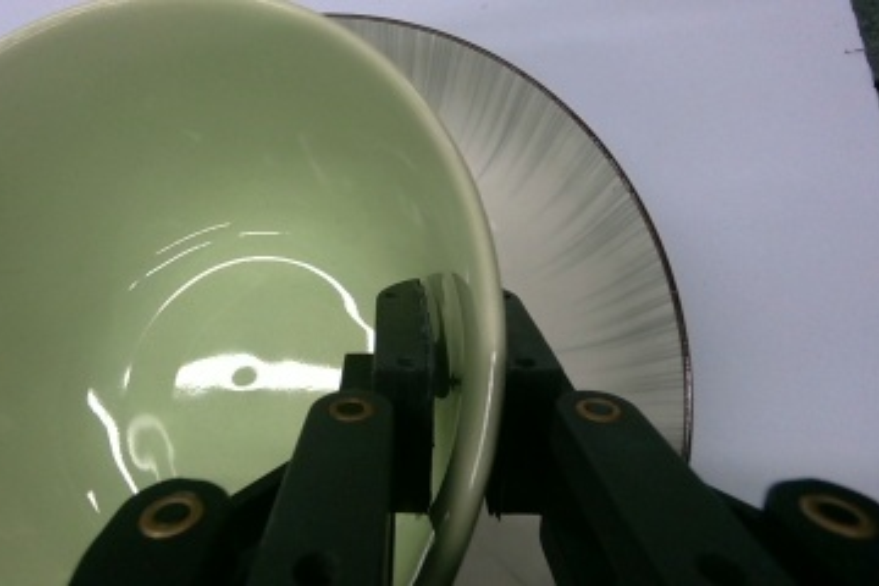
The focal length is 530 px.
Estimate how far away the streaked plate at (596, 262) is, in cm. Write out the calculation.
Actual size ~ 10.0 cm
Edges: (440, 33), (689, 427)
Apparent size = sqrt((689 - 440)**2 + (427 - 33)**2) = 466 px
Depth = focal length * actual size / apparent size = 530 * 10.0 / 466 = 11.4 cm
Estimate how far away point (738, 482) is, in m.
0.111
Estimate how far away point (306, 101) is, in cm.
8.7
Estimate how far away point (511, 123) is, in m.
0.123
